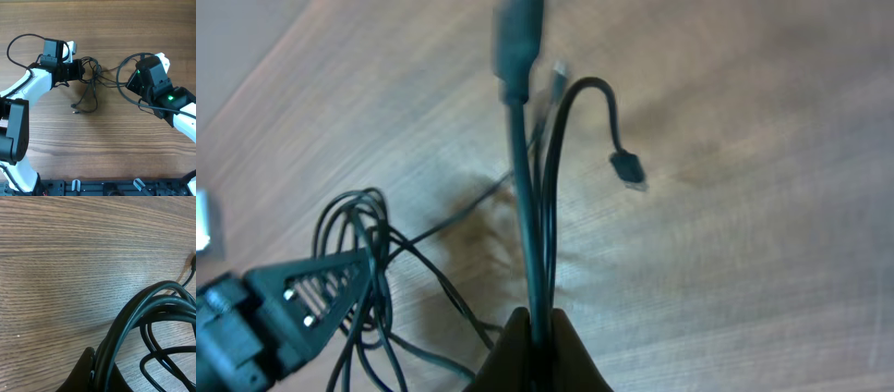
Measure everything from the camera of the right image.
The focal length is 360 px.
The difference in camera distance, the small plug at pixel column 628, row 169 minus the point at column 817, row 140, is 1.8 inches.
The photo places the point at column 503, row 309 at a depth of 10.5 inches.
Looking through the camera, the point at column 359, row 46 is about 14.8 inches away.
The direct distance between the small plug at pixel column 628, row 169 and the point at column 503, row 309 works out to 5.5 inches.
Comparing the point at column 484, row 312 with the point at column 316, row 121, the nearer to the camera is the point at column 484, row 312.
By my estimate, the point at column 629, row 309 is 8.8 inches from the camera.
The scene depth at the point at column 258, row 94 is 18.6 inches.
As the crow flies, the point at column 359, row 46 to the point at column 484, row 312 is 12.2 inches.
